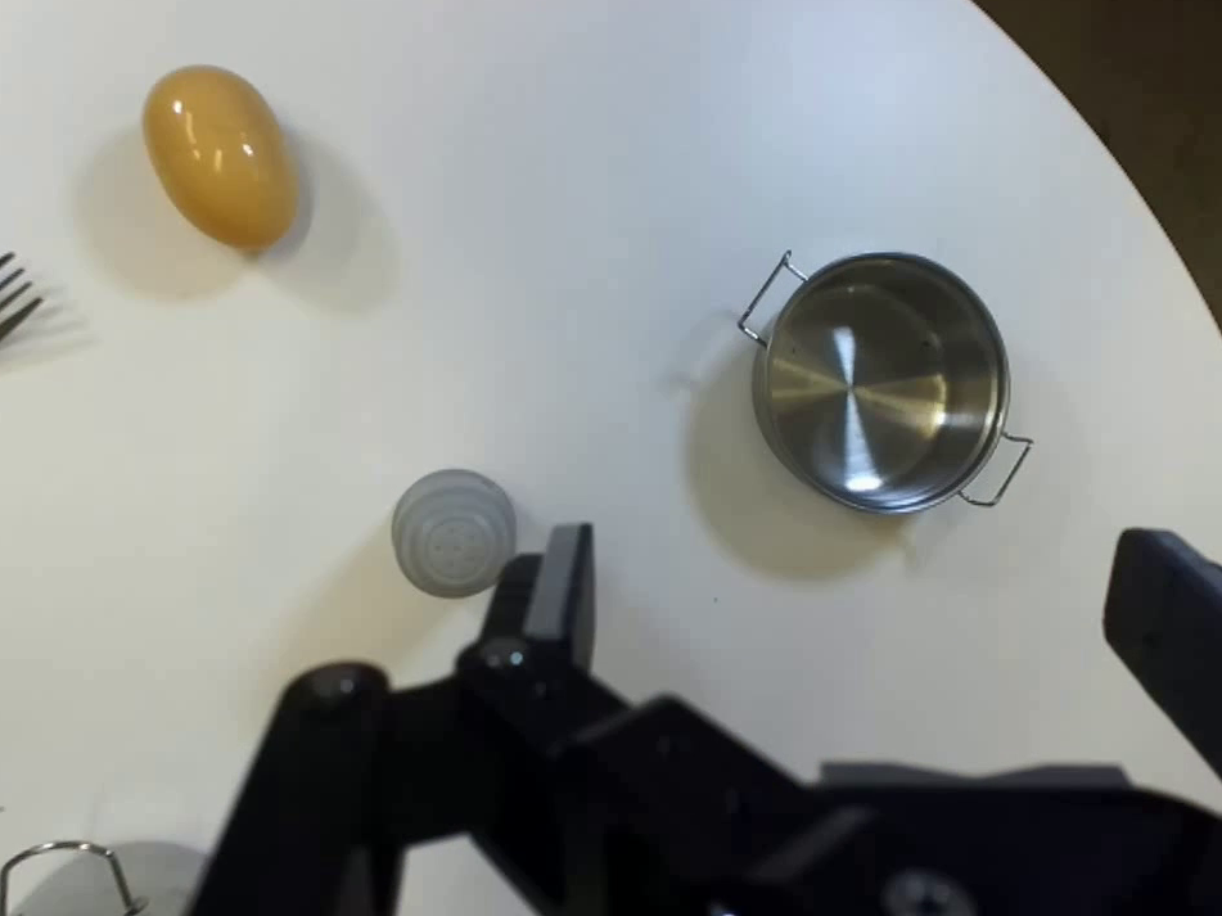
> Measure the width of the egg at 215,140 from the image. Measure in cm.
4.1
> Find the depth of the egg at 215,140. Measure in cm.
30.1
